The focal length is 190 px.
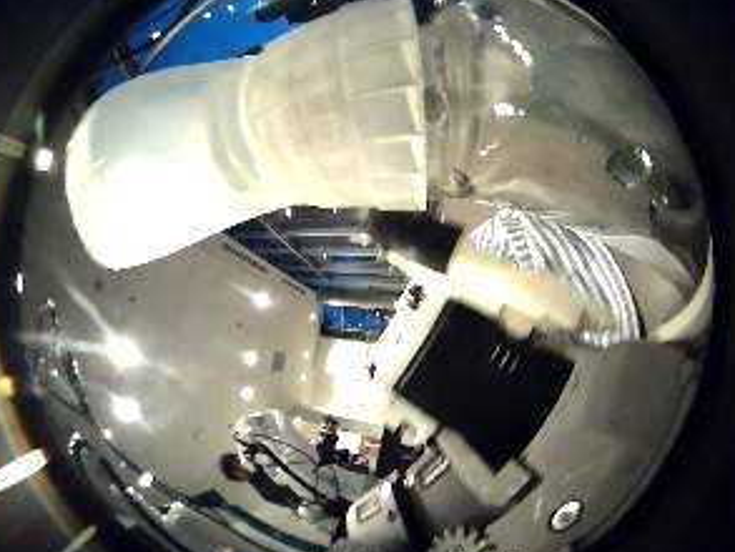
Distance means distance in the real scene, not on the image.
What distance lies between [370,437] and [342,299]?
15.174 feet

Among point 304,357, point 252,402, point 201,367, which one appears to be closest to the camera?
point 201,367

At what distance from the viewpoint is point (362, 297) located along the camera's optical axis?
6.463 m

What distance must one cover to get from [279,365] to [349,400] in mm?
2573

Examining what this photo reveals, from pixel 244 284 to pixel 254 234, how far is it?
1.129 m

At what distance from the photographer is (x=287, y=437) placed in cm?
44.2

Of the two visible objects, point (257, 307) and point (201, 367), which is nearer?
point (201, 367)

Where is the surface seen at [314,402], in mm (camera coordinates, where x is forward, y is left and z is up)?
(5605, 1798, -4310)

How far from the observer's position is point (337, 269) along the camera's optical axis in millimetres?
5336

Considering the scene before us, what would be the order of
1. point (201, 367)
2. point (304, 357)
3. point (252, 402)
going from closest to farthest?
point (201, 367), point (252, 402), point (304, 357)

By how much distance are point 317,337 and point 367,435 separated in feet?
12.652

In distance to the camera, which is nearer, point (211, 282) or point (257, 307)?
point (211, 282)

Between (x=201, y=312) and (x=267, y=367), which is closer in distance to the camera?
(x=201, y=312)

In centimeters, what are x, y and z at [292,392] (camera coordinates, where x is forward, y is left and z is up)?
(520.1, 239.0, -369.4)

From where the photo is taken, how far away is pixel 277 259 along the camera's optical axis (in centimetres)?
502.1

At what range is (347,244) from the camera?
400.8 cm

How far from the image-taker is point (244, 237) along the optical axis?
3.777 metres

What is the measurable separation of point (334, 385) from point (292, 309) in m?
2.968

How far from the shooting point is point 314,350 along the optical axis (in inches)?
263.48

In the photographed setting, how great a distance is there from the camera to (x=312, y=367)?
6.348m

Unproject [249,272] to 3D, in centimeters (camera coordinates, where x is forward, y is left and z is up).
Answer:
(392.1, 268.1, 9.3)

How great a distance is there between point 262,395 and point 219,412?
1357 mm

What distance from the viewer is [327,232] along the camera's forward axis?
3.652 m
